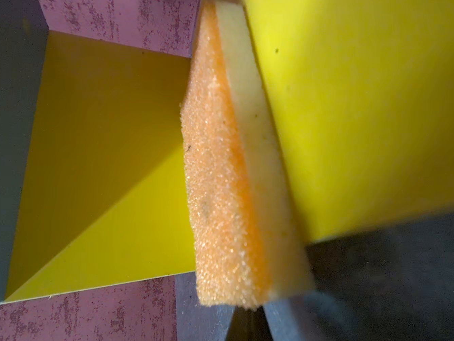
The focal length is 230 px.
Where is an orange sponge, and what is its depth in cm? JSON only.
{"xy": [253, 268], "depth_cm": 7.0}
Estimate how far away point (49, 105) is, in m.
0.175
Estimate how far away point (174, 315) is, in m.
0.507
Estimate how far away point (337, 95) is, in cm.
6.0
